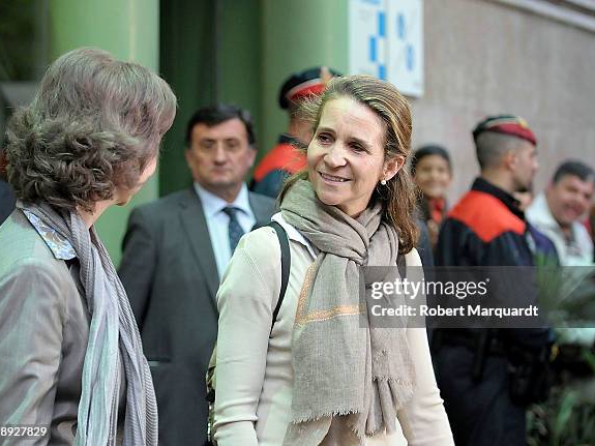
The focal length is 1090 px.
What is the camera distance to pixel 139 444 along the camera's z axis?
8.53 ft

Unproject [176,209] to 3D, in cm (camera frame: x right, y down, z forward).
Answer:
(-59, -7, 536)

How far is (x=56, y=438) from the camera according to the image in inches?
94.0

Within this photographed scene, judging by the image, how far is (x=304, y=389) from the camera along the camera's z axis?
9.39 ft

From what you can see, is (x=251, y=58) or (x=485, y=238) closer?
(x=485, y=238)

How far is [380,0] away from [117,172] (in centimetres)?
590

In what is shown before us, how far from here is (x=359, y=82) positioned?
3.14 m

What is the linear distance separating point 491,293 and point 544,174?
5233 mm

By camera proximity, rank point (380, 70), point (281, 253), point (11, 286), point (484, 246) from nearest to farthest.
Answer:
point (11, 286) → point (281, 253) → point (484, 246) → point (380, 70)

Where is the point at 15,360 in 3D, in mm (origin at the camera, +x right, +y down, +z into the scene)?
(-590, 287, 2286)

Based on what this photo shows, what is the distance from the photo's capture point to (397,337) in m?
3.08

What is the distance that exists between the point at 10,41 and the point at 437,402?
4.87 meters

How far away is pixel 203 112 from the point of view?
5.75 m

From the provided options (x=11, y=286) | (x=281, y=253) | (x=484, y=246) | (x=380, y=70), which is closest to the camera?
(x=11, y=286)

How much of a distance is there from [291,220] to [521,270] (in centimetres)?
261

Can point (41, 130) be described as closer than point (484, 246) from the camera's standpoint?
Yes

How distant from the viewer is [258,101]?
818 cm

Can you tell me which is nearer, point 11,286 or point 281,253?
point 11,286

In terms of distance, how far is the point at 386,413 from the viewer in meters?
2.98

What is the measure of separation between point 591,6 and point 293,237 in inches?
345

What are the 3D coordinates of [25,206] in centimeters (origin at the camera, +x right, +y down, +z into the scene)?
(-62, -4, 249)

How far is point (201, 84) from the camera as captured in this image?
8.39 m

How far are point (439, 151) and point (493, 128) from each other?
50.2 inches
